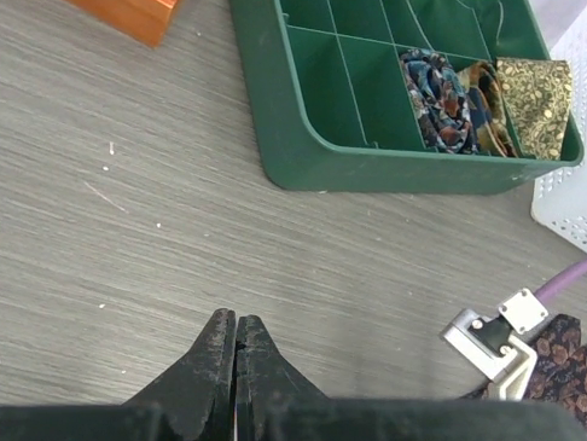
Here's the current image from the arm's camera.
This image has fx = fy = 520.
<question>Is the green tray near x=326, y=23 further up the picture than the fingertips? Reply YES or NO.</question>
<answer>YES</answer>
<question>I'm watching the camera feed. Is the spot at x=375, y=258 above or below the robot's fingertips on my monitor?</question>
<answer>above</answer>
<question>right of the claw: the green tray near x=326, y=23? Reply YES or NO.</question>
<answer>YES</answer>
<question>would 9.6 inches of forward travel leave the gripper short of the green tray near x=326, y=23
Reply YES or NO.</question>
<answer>YES</answer>
